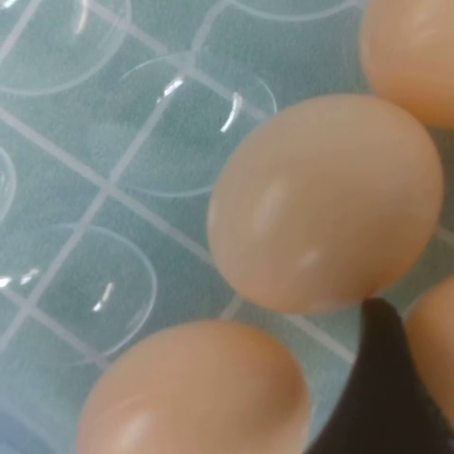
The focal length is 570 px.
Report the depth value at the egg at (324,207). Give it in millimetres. 114 mm.
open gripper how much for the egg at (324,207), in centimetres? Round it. 5 cm.
